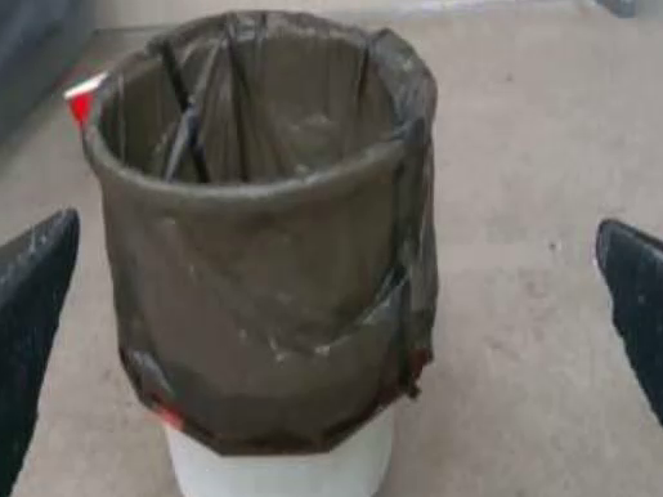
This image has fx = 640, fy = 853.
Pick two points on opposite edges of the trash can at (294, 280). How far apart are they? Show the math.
Physical span ≈ 22.5 cm
Edges: (113, 282), (436, 280)
Span in pixels = √((436 − 113)² + (282 − 280)²) = 323 px
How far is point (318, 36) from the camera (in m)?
0.539
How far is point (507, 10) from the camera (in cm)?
140.9
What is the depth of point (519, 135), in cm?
97.0
